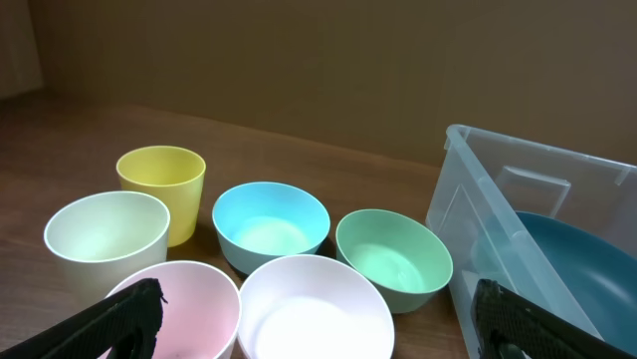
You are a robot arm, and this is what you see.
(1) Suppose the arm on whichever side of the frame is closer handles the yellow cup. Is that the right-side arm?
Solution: No
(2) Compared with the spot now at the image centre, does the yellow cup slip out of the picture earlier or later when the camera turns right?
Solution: Earlier
